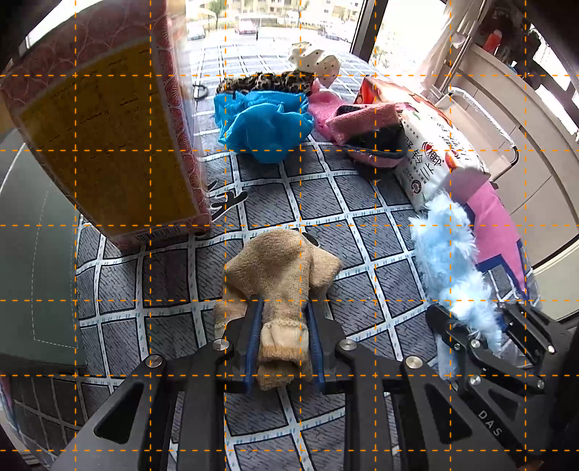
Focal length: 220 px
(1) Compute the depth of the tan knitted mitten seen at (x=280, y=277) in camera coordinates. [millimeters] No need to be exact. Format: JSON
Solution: {"result_mm": 114}
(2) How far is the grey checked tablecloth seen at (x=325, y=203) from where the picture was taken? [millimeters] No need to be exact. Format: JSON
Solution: {"result_mm": 173}
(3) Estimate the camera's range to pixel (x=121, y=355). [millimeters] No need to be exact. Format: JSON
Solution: {"result_mm": 105}
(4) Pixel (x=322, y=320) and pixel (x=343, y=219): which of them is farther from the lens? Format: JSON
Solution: {"result": "pixel (x=343, y=219)"}
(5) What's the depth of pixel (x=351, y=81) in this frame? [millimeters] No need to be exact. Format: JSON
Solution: {"result_mm": 305}
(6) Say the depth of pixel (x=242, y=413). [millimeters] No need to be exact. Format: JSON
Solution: {"result_mm": 103}
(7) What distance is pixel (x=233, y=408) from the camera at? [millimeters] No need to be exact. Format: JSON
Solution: {"result_mm": 104}
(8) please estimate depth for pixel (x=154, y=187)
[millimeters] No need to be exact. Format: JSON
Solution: {"result_mm": 105}
